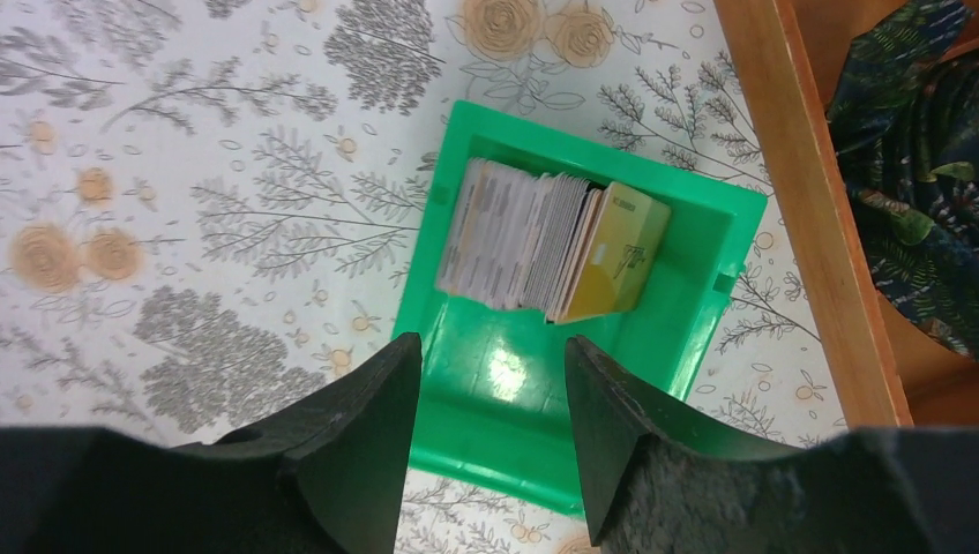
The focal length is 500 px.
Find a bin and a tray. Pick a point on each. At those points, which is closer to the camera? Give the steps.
Bin: pixel (693, 312), depth ≈ 19.4 cm
Tray: pixel (798, 173), depth ≈ 22.5 cm
Depths: 19.4 < 22.5
Closer: bin
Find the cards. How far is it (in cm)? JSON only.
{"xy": [520, 237], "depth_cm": 19.0}
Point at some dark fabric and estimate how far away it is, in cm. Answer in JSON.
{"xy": [912, 162], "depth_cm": 20.0}
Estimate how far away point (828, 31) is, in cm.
23.1
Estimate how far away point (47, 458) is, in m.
0.03
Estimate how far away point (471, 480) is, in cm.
24.9
